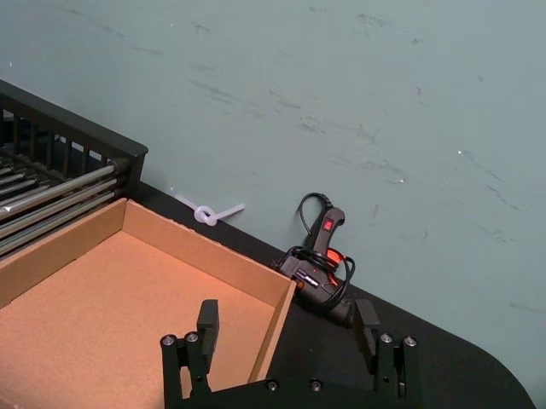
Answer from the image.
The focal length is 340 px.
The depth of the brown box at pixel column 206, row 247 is 34.9 cm.
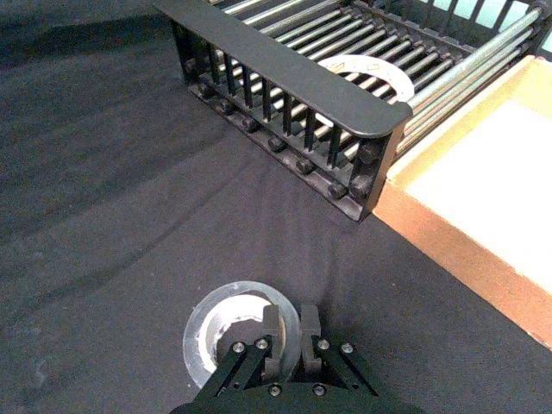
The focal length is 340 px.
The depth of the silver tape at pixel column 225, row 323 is 18.5 cm.
